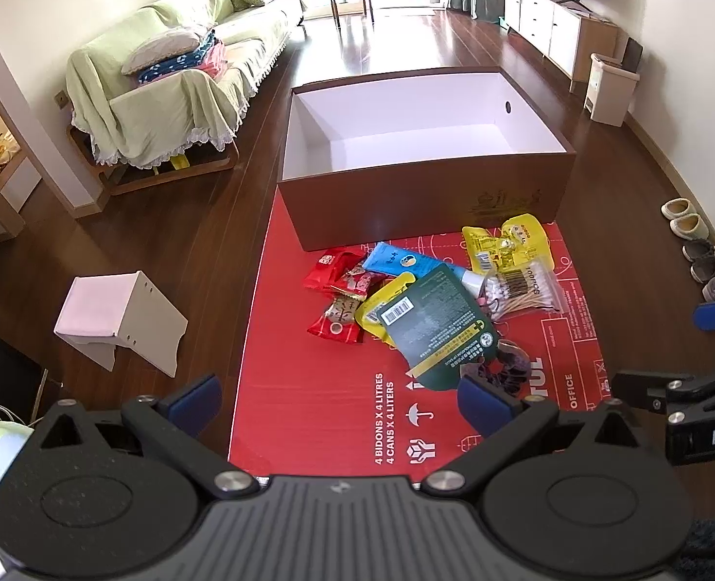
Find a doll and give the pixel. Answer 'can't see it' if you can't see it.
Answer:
can't see it
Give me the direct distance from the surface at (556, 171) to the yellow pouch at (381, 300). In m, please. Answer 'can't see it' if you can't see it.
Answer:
0.26 m
